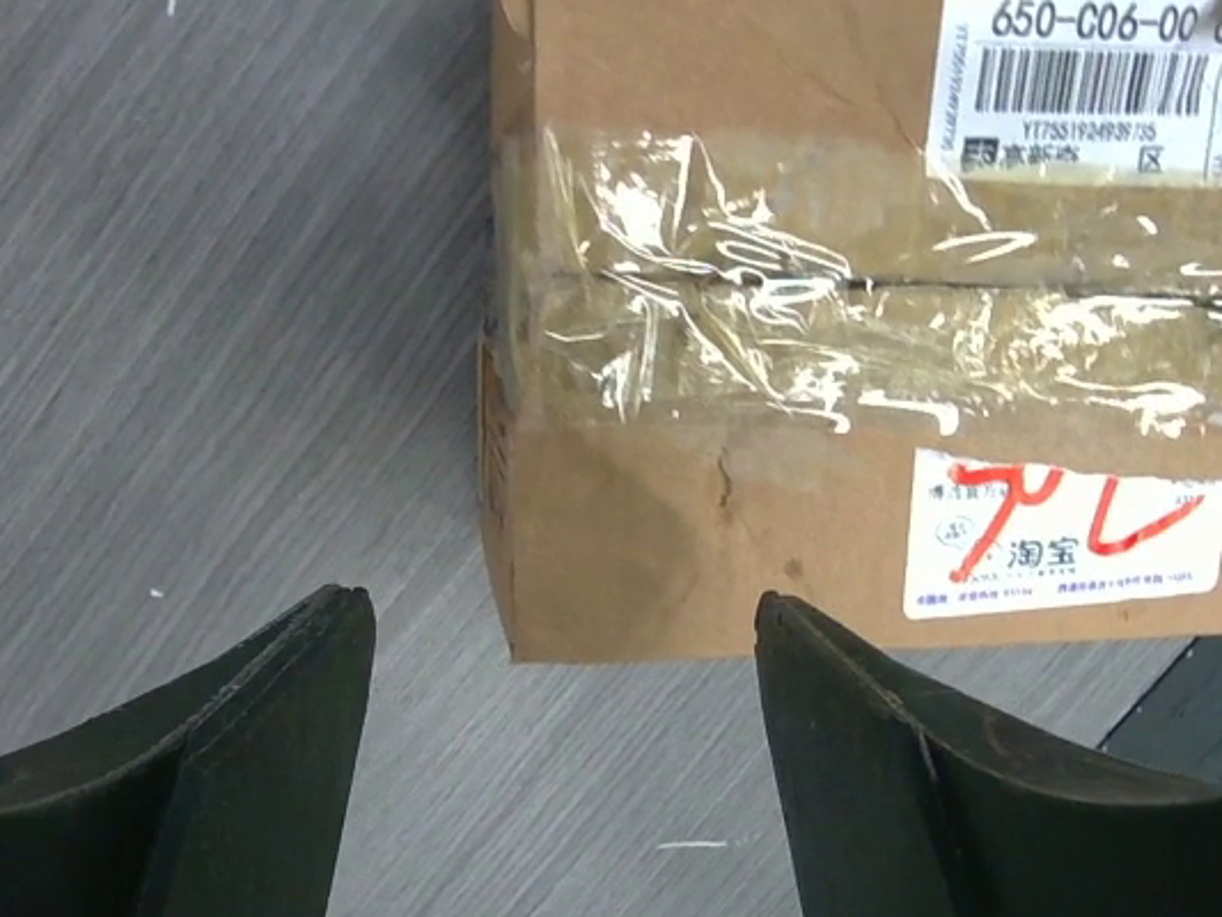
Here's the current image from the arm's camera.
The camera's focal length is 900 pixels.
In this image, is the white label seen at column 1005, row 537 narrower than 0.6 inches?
Nope.
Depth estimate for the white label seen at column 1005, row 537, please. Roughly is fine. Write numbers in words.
Seven inches.
